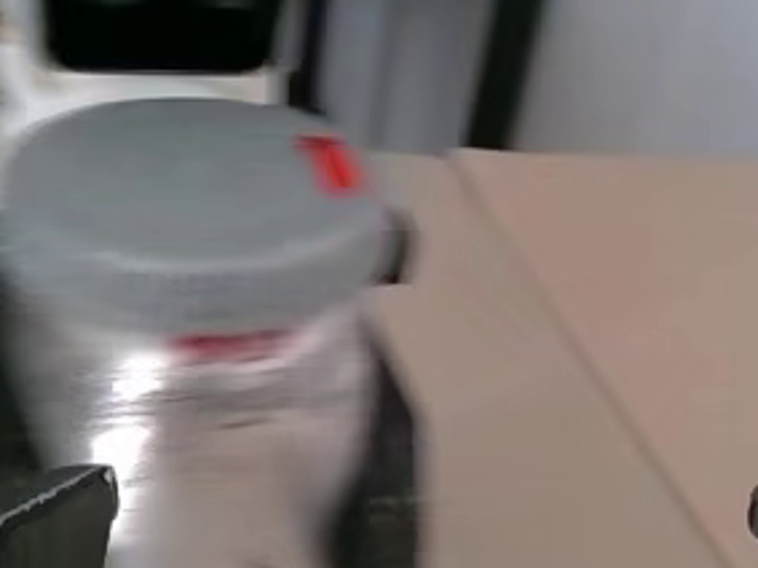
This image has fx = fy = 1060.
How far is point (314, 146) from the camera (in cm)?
14.4
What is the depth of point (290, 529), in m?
0.146
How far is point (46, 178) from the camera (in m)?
0.132
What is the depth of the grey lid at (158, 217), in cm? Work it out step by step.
Physical size ≈ 4.6 cm
Edge pixels: (1, 217), (387, 217)
Size in pixels = 387 - 1 = 386 px
Depth = focal length · physical size / size in pixels = 1060 · 4.6 / 386 = 12.6 cm
